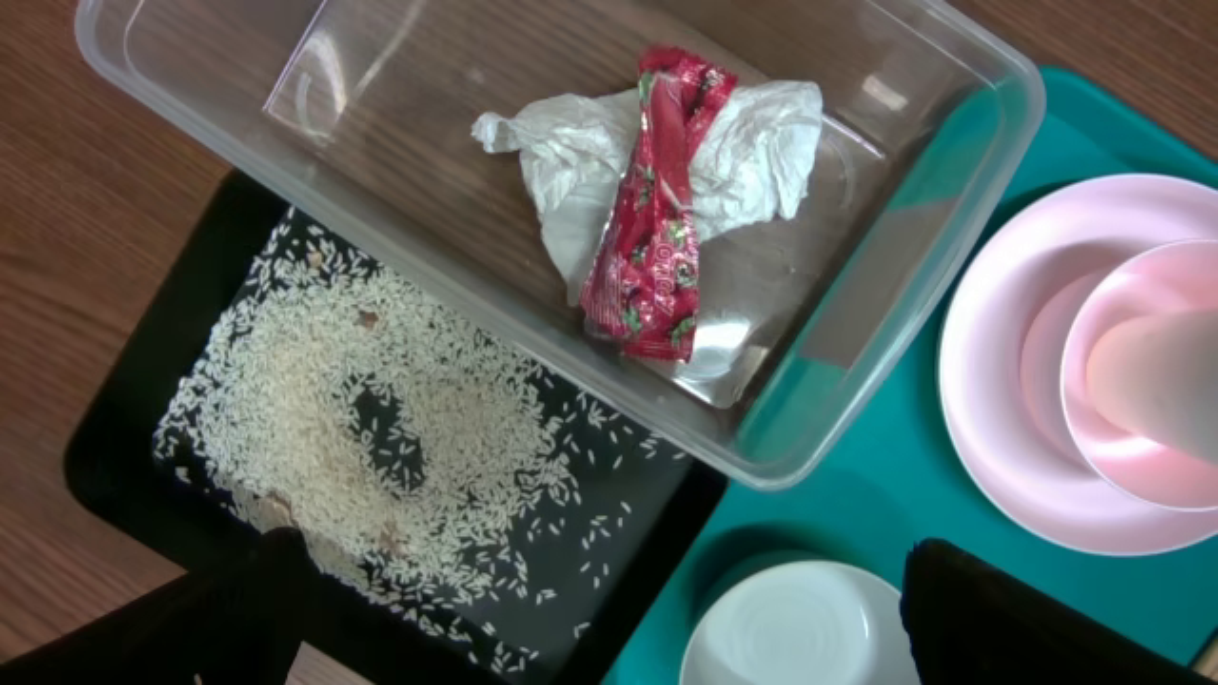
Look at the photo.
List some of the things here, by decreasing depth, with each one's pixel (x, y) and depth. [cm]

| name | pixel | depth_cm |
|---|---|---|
| teal tray | [895, 480] | 32.3 |
| white bowl | [823, 623] | 32.3 |
| clear plastic container | [356, 113] | 31.6 |
| pink plate | [1078, 231] | 31.2 |
| black tray | [111, 469] | 31.0 |
| pink plate | [1177, 276] | 29.4 |
| pink cup | [1139, 364] | 27.6 |
| crumpled white tissue | [754, 164] | 27.2 |
| red candy wrapper | [640, 292] | 26.9 |

